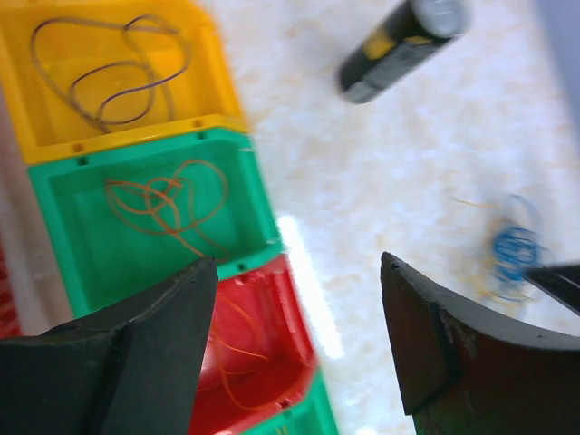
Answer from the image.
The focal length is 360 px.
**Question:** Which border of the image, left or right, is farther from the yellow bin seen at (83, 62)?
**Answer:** Right

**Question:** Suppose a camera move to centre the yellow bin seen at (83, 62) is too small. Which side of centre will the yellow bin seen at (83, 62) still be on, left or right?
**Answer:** Left

